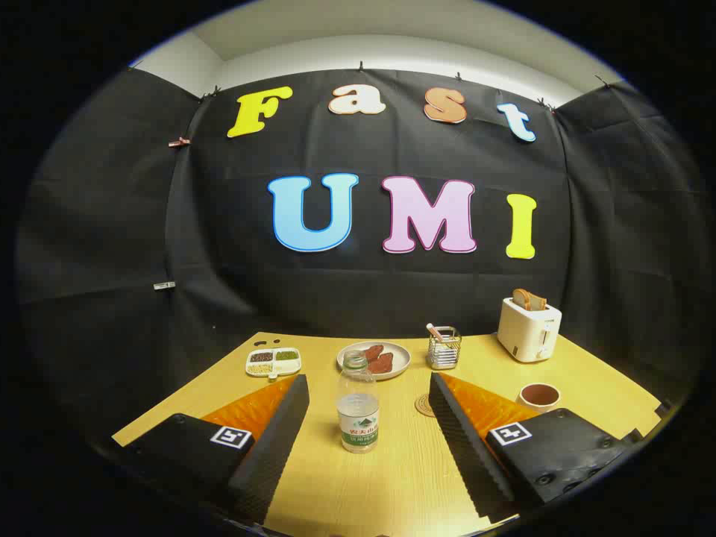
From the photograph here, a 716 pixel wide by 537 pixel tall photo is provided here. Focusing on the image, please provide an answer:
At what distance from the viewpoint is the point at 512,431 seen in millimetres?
56

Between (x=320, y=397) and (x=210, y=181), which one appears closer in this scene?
(x=320, y=397)

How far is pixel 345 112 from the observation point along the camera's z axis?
0.81 meters

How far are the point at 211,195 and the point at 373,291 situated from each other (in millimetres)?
774

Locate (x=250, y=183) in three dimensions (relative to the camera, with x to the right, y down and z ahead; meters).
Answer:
(-0.409, -0.373, 0.814)

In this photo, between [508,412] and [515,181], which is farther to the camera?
[515,181]

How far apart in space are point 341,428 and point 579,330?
1.25 m

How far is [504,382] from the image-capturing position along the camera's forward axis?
0.45m

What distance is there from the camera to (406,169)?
0.82 metres

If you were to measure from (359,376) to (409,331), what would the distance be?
0.60 metres

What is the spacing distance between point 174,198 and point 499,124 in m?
1.52

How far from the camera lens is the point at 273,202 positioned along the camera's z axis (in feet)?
2.67

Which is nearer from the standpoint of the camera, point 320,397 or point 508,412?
point 508,412

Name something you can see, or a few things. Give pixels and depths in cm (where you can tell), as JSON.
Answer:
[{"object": "bottle", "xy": [358, 406], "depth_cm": 26.0}, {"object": "pale wall", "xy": [381, 57]}, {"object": "yellow wooden table", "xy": [381, 476]}]

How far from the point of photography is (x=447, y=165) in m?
0.82

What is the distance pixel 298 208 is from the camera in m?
0.81

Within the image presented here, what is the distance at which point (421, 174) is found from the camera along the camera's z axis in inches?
32.31

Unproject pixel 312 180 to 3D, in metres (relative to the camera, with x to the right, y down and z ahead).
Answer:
(-0.164, -0.361, 0.810)
